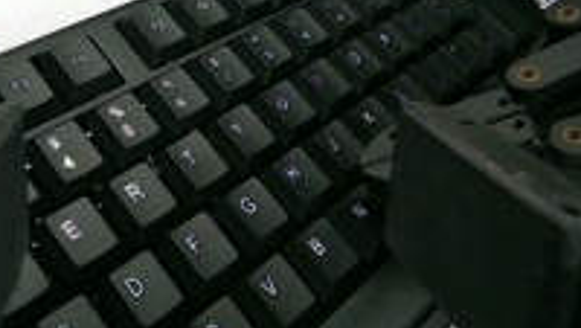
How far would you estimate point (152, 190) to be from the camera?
15.5 cm

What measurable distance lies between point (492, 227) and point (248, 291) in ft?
0.270

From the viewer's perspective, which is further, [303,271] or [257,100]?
[257,100]

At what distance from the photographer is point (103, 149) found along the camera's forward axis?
0.158m

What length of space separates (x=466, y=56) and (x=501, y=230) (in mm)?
168

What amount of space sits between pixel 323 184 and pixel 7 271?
107 millimetres

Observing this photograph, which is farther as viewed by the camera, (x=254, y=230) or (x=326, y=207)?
(x=326, y=207)

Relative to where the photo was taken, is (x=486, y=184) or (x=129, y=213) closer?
(x=486, y=184)

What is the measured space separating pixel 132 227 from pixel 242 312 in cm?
3.3

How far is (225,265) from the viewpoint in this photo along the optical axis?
15.4 cm

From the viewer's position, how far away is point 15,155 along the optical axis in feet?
0.289

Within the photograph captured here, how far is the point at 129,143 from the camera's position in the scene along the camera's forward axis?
0.516 feet

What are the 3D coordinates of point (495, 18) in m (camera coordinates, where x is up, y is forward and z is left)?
(0.057, 0.263, -0.078)

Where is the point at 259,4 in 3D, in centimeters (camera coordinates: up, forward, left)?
(5.3, 20.7, 1.0)

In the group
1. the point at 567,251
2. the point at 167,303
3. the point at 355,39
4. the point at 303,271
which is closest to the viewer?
the point at 567,251

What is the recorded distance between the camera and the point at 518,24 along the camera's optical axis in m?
0.267

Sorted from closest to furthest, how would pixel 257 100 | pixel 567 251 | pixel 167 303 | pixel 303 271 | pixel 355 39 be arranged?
pixel 567 251, pixel 167 303, pixel 303 271, pixel 257 100, pixel 355 39

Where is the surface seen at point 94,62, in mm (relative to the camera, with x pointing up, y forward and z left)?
(27, 164, 53)

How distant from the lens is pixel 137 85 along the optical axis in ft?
0.562

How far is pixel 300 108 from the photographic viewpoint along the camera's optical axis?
0.191 meters

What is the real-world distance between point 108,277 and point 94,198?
0.072 ft

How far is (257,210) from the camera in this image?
6.54 inches

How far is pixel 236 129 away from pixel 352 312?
0.055 m
